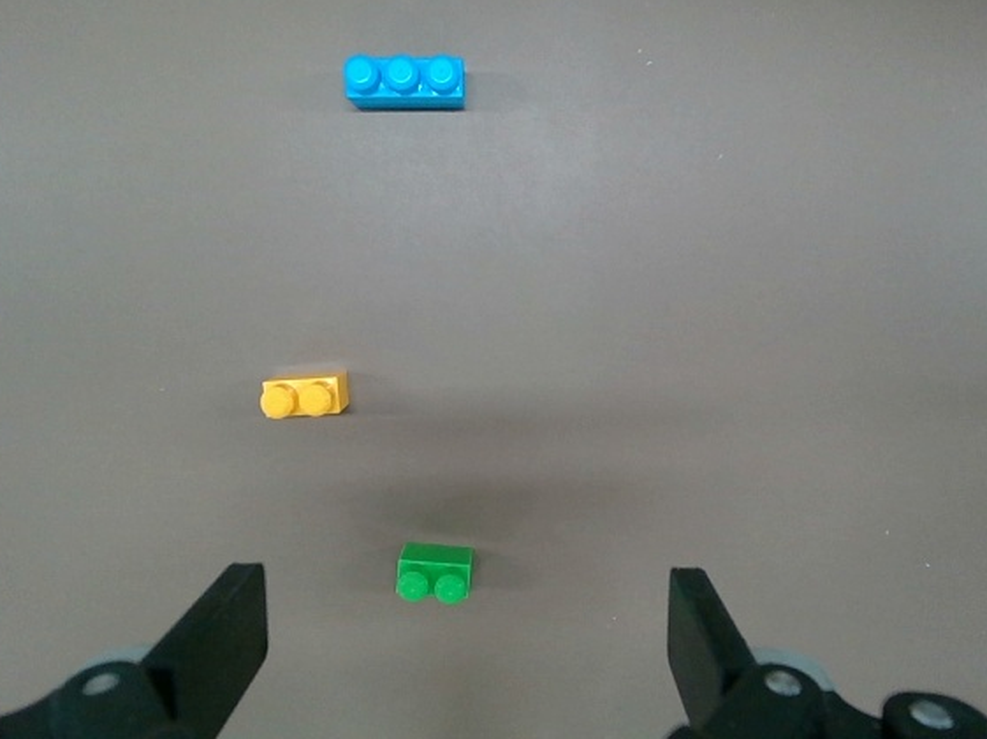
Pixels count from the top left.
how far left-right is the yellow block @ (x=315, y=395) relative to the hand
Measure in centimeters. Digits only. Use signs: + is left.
15.2

